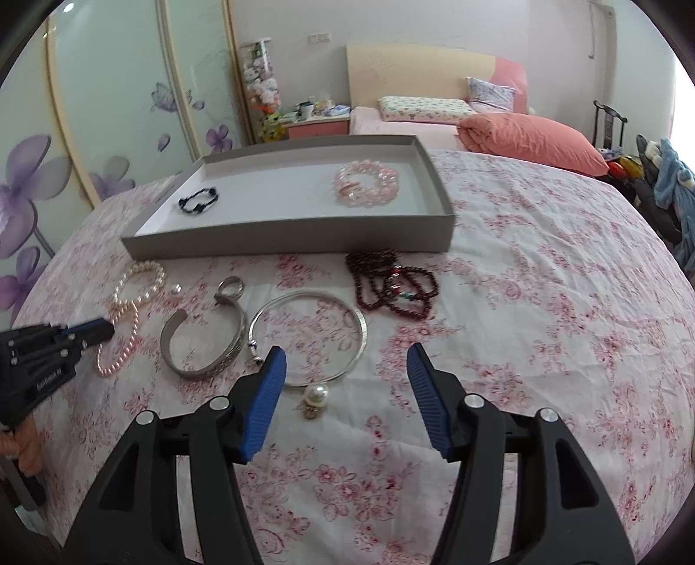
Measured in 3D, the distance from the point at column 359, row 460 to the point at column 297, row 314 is 3.9 inches.
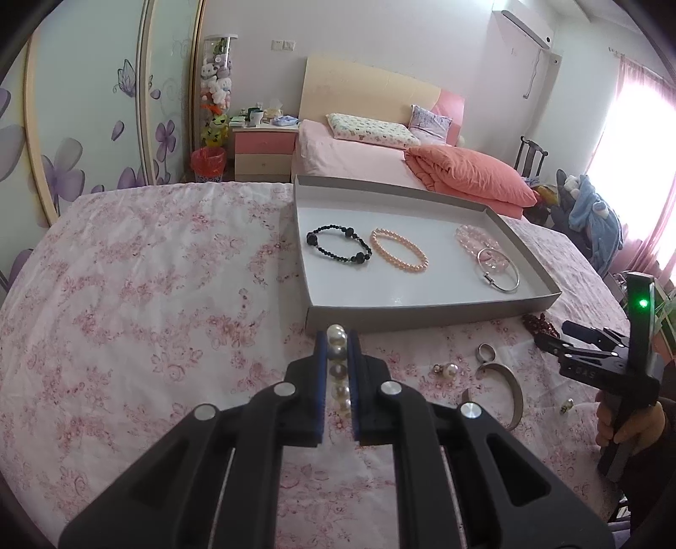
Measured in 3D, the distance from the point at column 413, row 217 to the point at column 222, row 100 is 73.0 inches.
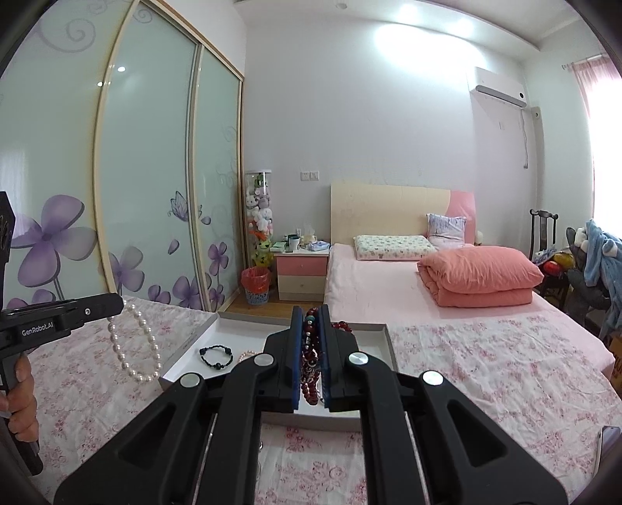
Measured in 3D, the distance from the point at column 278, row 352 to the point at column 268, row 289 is 87.4 inches.
